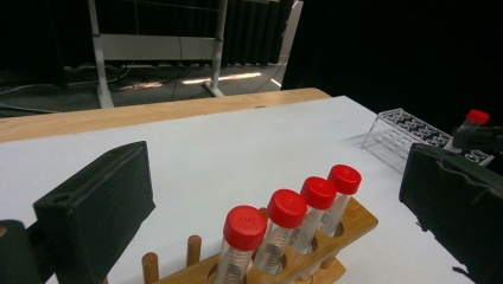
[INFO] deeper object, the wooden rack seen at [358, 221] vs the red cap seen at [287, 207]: The wooden rack
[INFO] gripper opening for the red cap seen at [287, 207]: 1.9 cm
